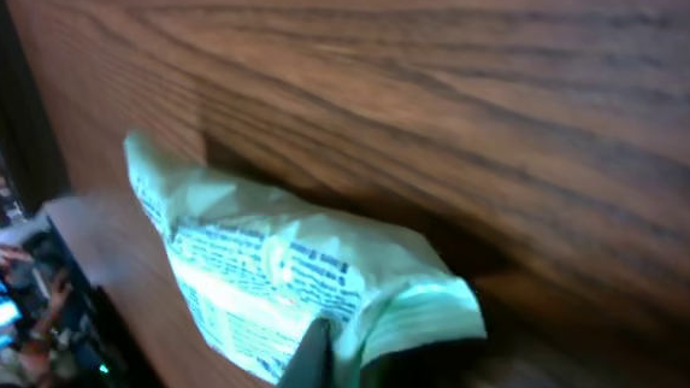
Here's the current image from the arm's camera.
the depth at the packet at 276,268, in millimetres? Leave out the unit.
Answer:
96
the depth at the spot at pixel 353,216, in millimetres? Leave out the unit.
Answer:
91
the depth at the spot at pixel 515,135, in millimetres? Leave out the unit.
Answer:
65
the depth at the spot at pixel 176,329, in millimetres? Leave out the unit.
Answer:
273
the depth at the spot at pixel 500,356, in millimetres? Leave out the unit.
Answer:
80
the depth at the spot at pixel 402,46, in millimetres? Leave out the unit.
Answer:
75
